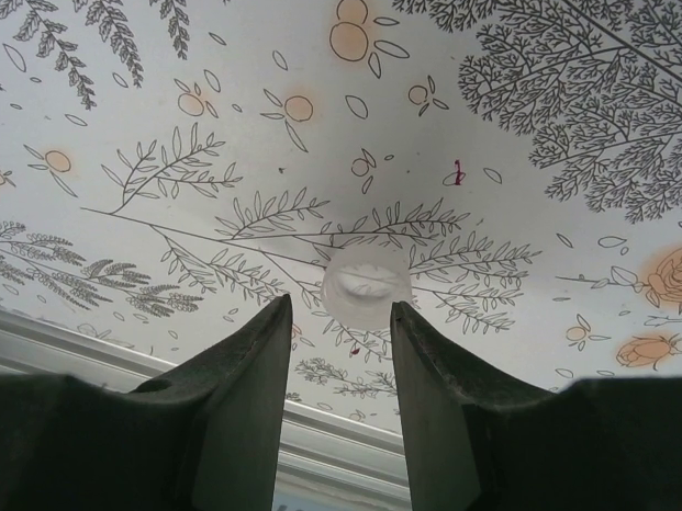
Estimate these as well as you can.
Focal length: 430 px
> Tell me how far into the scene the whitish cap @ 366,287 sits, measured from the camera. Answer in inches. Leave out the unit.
6.6
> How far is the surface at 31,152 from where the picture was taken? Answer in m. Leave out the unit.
0.150
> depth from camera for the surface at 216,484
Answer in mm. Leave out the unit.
67
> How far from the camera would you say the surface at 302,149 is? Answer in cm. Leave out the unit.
13.9
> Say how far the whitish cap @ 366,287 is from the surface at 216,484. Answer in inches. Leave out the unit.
4.2
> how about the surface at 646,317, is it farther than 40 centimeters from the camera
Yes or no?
No
